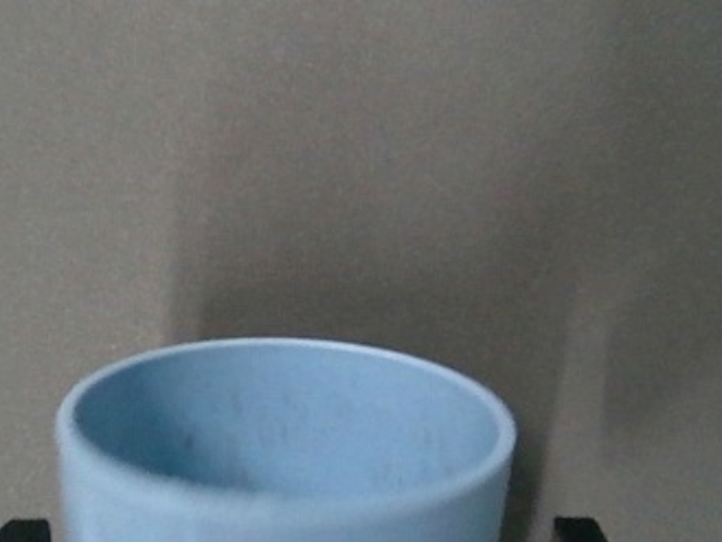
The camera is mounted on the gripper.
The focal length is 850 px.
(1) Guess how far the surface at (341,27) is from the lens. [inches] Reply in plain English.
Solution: In camera coordinates, the surface at (341,27) has a depth of 7.1 in.
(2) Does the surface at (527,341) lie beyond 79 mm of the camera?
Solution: Yes
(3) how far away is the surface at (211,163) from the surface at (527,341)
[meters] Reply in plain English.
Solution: The surface at (527,341) and the surface at (211,163) sit about 0.078 m from each other.
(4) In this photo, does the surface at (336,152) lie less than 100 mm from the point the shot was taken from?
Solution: No
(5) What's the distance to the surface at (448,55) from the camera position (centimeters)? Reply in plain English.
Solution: The surface at (448,55) has a depth from the camera of 17.8 cm.
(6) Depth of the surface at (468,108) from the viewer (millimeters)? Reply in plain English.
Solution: Measured from the camera, the surface at (468,108) is 179 mm away.
